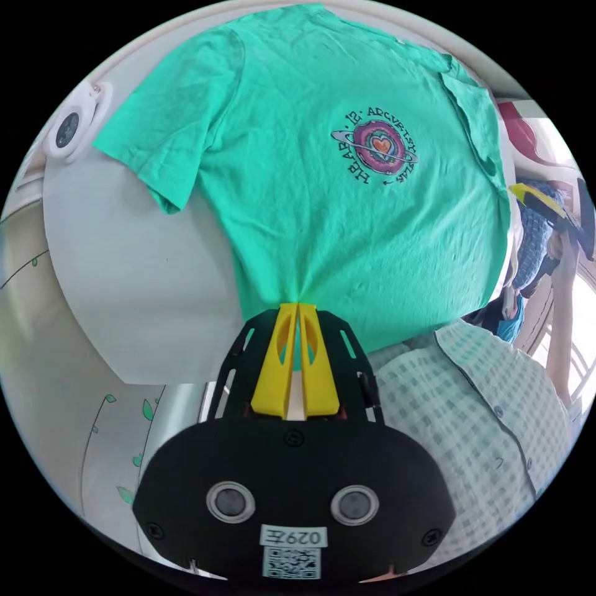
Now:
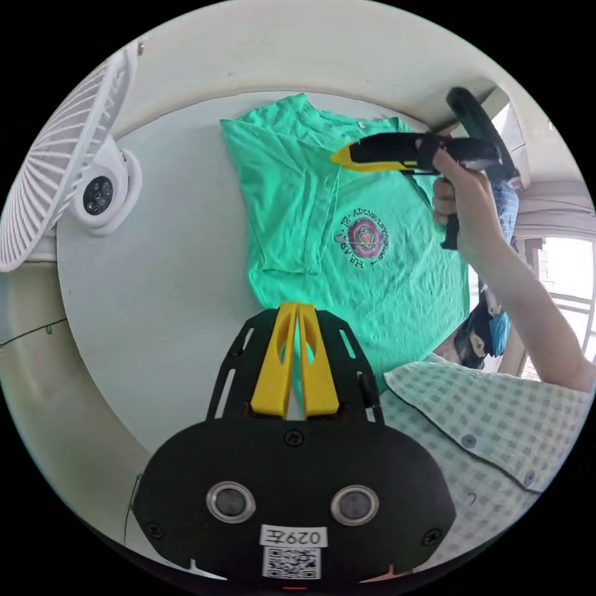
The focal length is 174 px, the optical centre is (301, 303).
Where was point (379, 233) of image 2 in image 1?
[404, 148]
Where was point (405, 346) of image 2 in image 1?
[401, 311]
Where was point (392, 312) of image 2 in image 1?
[396, 262]
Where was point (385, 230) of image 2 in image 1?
[414, 147]
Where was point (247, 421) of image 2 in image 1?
on the gripper
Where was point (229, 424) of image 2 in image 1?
on the gripper
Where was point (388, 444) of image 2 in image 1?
on the gripper
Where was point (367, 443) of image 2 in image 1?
on the gripper
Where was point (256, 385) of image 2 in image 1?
on the gripper
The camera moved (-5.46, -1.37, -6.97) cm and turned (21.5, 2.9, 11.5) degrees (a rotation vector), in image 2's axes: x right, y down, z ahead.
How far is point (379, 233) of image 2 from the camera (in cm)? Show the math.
Match in image 1: (404, 148)
Lens distortion: too large to triangulate
Depth by eye ~ 25.1 cm
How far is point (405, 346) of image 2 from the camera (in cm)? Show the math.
Match in image 1: (401, 311)
Lens distortion: too large to triangulate
Depth by eye ~ 30.1 cm
